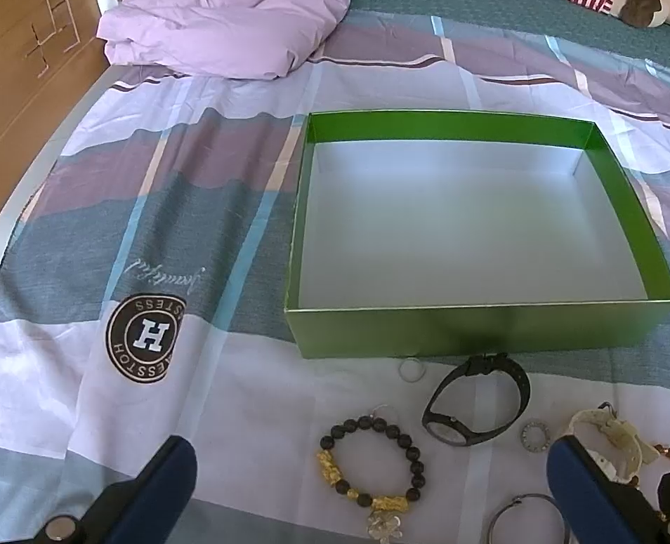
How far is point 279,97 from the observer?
51.4cm

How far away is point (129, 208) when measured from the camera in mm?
422

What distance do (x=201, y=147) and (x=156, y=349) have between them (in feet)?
0.779

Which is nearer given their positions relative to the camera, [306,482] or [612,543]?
[612,543]

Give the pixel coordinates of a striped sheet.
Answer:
(159, 221)

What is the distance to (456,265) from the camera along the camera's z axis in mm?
344

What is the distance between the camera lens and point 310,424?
281 millimetres

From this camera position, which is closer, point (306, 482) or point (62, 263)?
point (306, 482)

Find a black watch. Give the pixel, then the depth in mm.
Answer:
[475, 399], 280 mm

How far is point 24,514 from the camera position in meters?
0.246

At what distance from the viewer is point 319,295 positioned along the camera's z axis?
0.337m

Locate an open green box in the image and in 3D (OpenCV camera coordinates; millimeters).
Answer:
(481,330), at (94, 37, 266)

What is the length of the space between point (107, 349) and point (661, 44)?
1.102 m

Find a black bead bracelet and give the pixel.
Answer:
[370, 468]

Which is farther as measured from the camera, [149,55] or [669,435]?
[149,55]

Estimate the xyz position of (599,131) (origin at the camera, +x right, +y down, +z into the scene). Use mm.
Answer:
(242, -139, 334)

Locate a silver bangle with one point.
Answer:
(527, 537)

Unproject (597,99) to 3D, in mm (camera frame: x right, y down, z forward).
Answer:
(354, -251, 484)

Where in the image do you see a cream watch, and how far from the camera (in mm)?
[607,434], 248 mm

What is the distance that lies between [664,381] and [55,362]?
20.46 inches

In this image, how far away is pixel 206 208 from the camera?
40.4cm

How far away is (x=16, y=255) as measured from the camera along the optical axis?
16.21 inches

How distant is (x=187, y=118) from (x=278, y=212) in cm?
22.7
